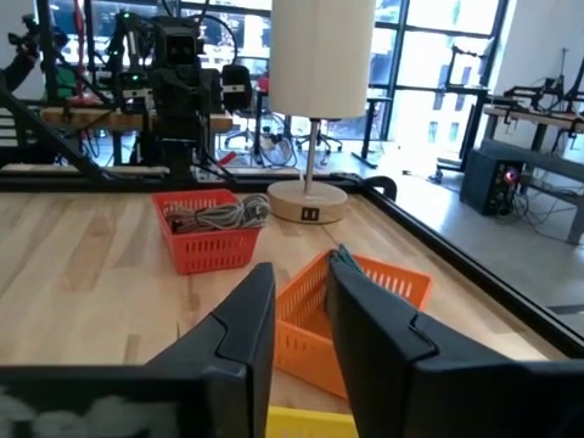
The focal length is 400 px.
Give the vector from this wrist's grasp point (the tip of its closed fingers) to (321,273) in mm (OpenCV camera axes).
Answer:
(23, 34, 277)

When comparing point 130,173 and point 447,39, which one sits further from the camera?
point 447,39

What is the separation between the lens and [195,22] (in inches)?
22.66

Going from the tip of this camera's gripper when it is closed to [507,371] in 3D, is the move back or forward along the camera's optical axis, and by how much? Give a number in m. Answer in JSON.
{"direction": "back", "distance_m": 0.065}

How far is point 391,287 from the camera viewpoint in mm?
406

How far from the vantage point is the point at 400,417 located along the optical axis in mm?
68

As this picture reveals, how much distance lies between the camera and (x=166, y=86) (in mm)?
515

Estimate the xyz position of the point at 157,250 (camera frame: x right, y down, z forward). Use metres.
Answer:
(-0.175, 0.040, 0.507)

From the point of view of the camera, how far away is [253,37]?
3.82 m

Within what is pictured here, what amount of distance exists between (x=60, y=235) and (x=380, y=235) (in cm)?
46.0

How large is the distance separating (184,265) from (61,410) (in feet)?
1.41

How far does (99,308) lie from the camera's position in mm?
382

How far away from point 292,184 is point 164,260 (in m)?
0.31

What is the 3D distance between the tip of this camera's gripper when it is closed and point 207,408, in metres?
0.07

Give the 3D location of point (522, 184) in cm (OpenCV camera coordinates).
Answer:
(187.4, -28.4, 331.2)

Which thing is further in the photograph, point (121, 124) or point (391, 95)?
point (391, 95)

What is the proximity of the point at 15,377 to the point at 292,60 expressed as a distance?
0.58 metres

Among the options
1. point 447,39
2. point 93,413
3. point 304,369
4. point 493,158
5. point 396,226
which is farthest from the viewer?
point 447,39

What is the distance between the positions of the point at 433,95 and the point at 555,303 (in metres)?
2.87

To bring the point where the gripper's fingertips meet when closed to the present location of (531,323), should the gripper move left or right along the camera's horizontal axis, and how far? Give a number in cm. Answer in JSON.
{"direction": "right", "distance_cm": 24.6}

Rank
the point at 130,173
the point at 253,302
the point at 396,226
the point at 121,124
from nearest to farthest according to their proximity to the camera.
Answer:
the point at 253,302 → the point at 396,226 → the point at 130,173 → the point at 121,124

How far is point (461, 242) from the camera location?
2795 mm

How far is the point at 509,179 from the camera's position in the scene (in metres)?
3.23

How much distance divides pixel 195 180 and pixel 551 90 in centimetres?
384.2

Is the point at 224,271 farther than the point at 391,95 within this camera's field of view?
No

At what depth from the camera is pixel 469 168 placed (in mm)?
3496

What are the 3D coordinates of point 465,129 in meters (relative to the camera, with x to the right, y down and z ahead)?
(1.694, -0.878, 3.963)
